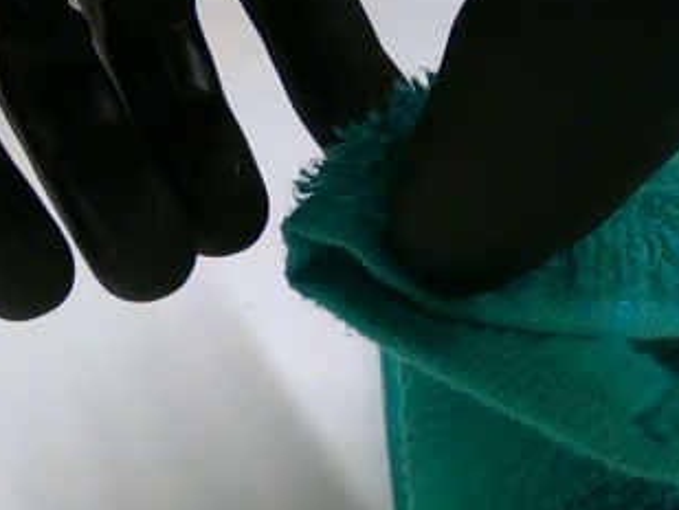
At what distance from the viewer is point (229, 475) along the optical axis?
0.844ft

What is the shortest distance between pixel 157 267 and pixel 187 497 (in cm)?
15.1

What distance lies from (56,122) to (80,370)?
0.22 m

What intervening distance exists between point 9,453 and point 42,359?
4.8cm

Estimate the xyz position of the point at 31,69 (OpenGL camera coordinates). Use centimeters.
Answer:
(-4.3, 2.6, -11.7)

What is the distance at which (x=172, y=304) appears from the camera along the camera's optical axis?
0.34 meters

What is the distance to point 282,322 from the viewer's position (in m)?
0.31

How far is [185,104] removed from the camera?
0.13 m

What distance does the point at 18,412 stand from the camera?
31.1cm

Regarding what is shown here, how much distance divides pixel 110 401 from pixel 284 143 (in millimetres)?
168

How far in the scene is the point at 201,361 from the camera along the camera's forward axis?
11.92 inches

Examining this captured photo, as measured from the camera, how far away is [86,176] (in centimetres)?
11.9

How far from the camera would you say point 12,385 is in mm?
325

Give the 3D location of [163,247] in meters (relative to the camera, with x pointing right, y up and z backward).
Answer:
(-0.026, 0.001, -0.124)

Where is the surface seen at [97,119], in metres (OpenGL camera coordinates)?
(-0.034, 0.019, -0.120)

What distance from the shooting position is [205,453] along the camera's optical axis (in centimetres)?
26.7
